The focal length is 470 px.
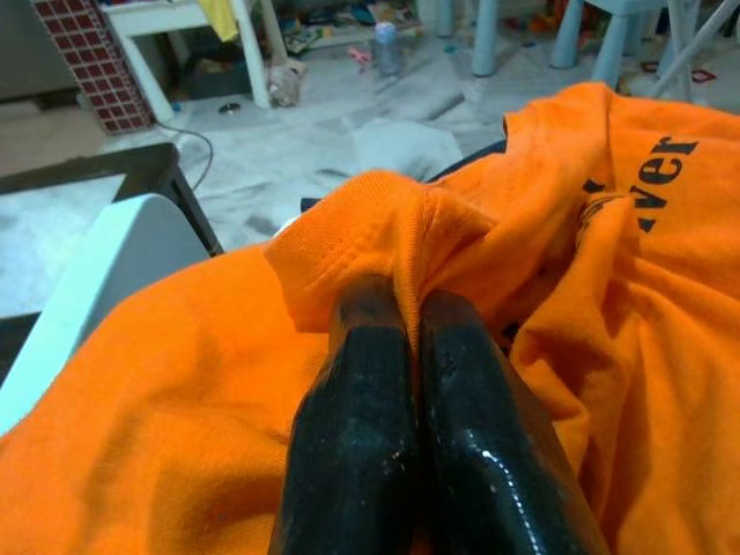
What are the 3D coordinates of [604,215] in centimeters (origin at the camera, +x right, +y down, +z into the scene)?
(6.1, -1.7, 12.4)

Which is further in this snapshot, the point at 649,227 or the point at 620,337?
the point at 649,227

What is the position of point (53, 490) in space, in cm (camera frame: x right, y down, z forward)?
(-6.6, 4.4, 9.6)

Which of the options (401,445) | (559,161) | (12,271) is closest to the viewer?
(401,445)

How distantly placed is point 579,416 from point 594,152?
0.098 metres

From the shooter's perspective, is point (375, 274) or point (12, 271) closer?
point (375, 274)

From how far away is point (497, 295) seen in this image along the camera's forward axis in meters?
0.111

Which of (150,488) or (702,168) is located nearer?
(150,488)

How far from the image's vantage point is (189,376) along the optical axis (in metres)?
0.102

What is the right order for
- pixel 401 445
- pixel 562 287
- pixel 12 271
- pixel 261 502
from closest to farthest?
pixel 401 445, pixel 261 502, pixel 562 287, pixel 12 271

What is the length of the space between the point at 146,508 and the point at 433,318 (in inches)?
2.37

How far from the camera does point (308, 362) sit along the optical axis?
0.110 m

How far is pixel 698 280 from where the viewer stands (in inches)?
4.92

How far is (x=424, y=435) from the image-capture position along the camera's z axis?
0.214ft

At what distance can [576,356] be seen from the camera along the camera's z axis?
0.337ft

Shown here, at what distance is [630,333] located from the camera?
11.6 centimetres

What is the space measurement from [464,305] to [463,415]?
25 millimetres

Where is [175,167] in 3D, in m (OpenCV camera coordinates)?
(-0.321, -0.180, 0.750)

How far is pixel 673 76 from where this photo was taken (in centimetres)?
96.9

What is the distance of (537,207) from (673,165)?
6.7 cm

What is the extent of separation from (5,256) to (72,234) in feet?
0.296

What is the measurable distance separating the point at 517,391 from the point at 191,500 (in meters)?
0.057

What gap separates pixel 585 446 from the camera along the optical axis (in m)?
0.096
